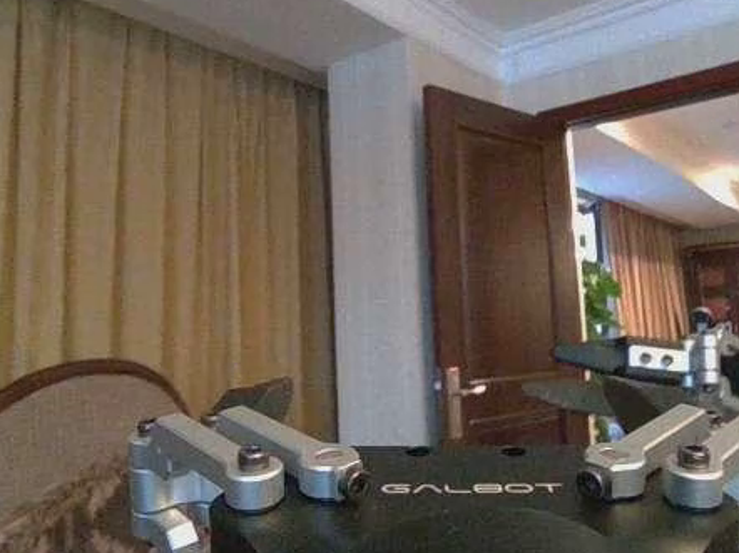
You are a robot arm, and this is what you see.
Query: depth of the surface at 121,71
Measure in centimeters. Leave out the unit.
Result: 248.7
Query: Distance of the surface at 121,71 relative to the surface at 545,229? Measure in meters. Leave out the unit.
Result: 1.765
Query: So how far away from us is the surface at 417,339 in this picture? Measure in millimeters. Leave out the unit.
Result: 2343
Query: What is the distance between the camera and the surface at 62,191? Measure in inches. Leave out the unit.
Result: 90.3
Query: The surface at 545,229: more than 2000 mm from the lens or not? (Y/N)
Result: Y
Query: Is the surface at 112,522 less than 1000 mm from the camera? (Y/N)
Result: N
